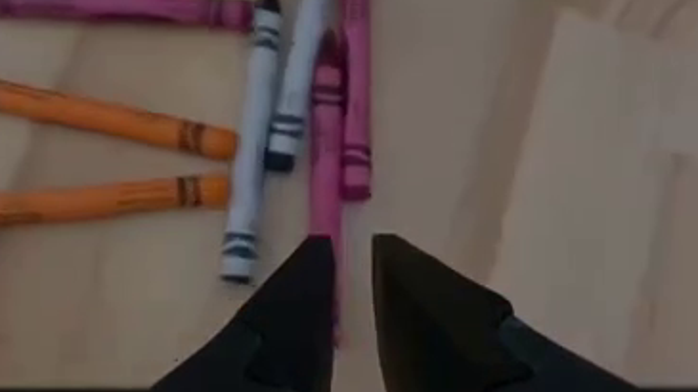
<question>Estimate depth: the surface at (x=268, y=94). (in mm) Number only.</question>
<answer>176</answer>
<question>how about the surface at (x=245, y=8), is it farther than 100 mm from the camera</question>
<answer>yes</answer>
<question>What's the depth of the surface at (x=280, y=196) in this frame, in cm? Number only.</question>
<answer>17.8</answer>
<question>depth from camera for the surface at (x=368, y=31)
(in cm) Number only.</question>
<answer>18.6</answer>
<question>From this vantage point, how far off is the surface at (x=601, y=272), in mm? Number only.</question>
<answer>192</answer>
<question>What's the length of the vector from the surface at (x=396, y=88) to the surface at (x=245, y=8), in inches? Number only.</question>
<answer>2.0</answer>
